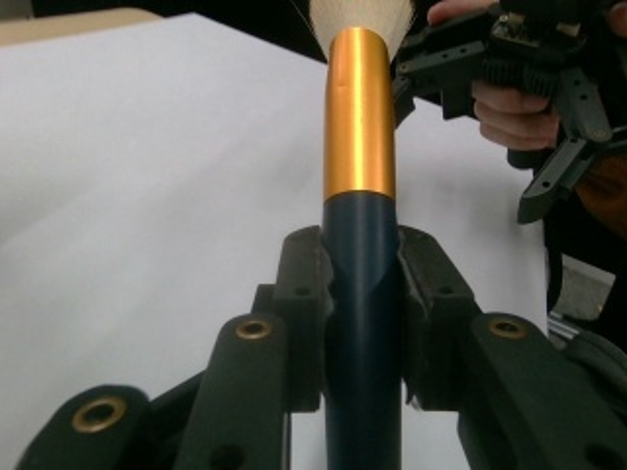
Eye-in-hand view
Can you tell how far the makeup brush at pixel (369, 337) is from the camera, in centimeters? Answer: about 8 centimeters
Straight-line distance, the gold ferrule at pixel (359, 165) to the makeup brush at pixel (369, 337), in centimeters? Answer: about 3 centimeters
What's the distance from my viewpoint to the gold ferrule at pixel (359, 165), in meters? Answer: about 0.08 meters
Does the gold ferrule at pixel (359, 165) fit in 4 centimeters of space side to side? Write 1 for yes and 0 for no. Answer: 1
